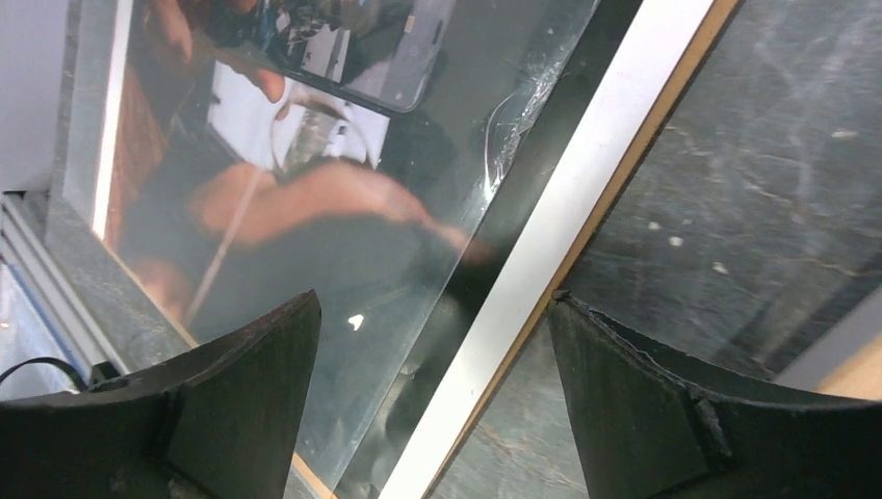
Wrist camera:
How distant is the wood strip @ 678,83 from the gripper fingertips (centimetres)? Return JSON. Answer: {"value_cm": 9.7}
